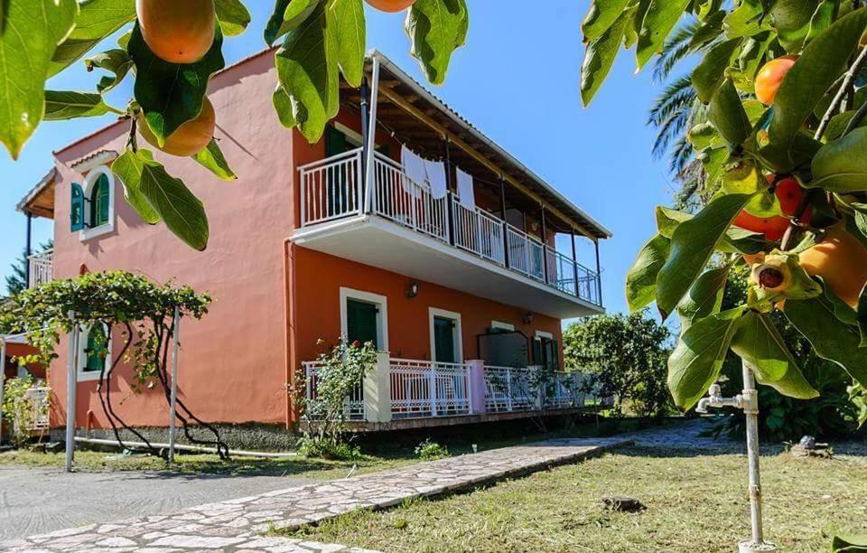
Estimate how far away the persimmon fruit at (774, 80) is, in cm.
97.8
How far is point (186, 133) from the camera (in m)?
0.781
